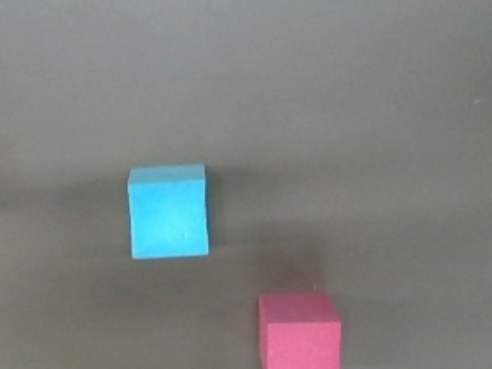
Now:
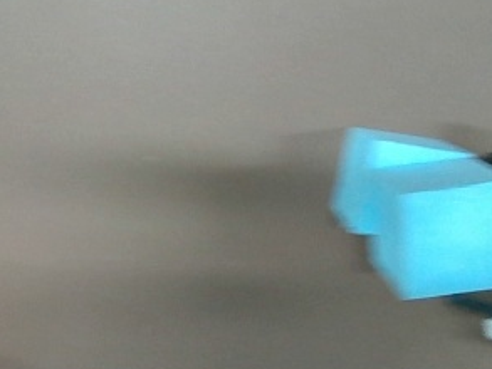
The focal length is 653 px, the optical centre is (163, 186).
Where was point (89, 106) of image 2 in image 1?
[419, 67]
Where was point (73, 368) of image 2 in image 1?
[419, 298]
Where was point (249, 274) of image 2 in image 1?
out of view
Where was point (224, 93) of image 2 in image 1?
out of view
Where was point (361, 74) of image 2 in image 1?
out of view
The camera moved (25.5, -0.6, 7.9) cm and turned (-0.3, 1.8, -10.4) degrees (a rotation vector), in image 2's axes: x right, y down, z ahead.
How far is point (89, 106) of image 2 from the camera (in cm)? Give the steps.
Match in image 1: (419, 67)
Lens distortion: small
Corrected for the turn = (419, 67) rotated by (0.3, -1.8, 10.4) degrees = (413, 111)
Disparity in x = 413 − 89 = 324 px
Pixels from centre = 413 − 163 = 250 px
Depth = (focal length × move right − pixels from centre × move ahead) / disparity = (653 × 25.5 − 250 × 7.9) / 324 = (16651.5 − 1975) / 324 = 14676.5 / 324 = 45.3 cm
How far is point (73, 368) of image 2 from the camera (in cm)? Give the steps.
Match in image 1: (419, 298)
Lens distortion: small
Corrected for the turn = (419, 298) rotated by (0.3, -1.8, 10.4) degrees = (372, 335)
Disparity in x = 372 − 73 = 299 px
Pixels from centre = 372 − 163 = 209 px
Depth = (focal length × move right − pixels from centre × move ahead) / disparity = (653 × 25.5 − 209 × 7.9) / 299 = (16651.5 − 1651.1) / 299 = 15000.4 / 299 = 50.2 cm
